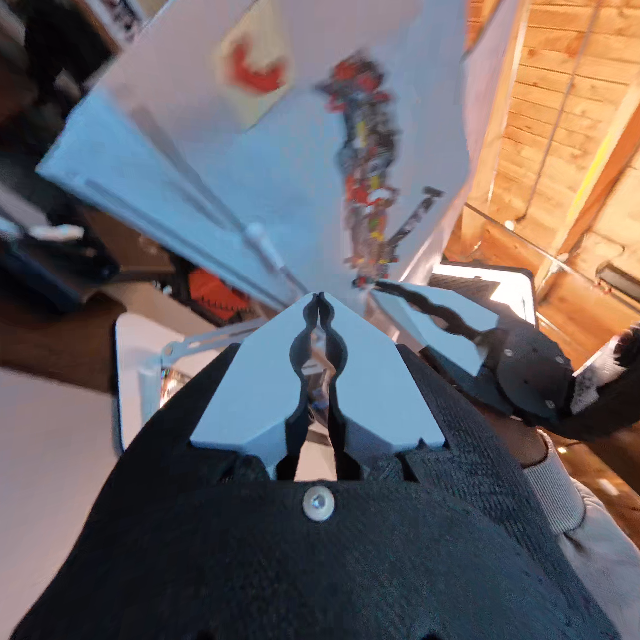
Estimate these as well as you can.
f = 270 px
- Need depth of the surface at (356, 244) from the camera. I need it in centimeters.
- Approx. 19.0 centimeters.
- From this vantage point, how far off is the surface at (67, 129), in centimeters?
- Approx. 9.3 centimeters.
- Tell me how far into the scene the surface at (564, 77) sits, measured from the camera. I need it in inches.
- Approx. 86.6 inches.
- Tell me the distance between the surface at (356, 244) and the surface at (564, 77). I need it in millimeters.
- Approx. 3419 millimeters.
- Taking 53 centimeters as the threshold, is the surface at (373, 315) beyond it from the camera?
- No.
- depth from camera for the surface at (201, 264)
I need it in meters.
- Approx. 0.135 meters.
